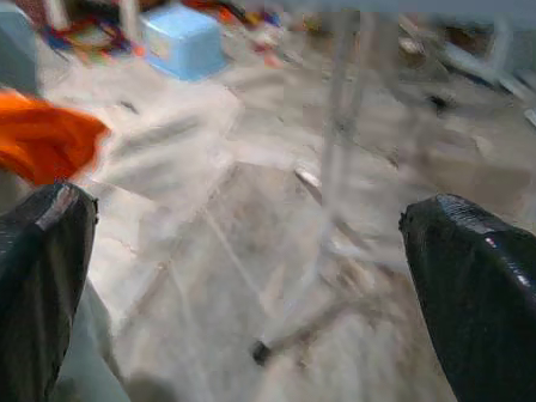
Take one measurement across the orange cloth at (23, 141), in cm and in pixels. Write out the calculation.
Physical span ≈ 7.3 cm
Edges: (14, 171), (37, 98)
Span in the image = √((37 - 14)² + (171 - 98)²) = 77 px
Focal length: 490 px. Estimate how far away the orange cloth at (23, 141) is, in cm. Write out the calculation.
Depth = focal length · physical span / span in the image = 490 · 7.3 / 77 = 46.5 cm
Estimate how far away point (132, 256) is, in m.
1.141
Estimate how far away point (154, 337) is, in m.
0.962
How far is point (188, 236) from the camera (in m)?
1.189
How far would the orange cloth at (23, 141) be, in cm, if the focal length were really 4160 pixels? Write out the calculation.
Depth = focal length · physical span / span in the image = 4160 · 7.3 / 77 = 394.4 cm
